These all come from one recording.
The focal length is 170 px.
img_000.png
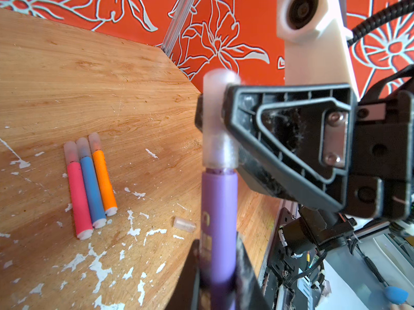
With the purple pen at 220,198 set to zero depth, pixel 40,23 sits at 13.2 inches.
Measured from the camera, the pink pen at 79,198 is 8.9 inches away.
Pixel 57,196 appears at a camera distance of 8.9 inches.
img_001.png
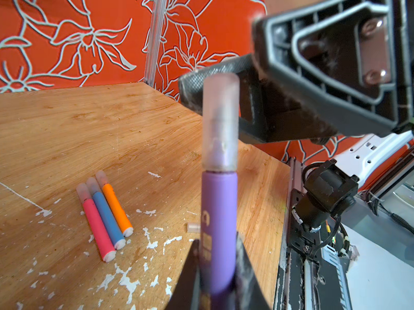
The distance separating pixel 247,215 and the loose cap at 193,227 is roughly 5.2 inches.
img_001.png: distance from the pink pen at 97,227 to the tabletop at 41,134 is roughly 10.0 inches
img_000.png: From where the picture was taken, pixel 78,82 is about 14.1 inches away.
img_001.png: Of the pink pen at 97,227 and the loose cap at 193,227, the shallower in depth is the pink pen.
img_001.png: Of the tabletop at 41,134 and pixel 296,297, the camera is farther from the tabletop at 41,134.
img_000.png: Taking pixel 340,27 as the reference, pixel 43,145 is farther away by 5.9 inches.
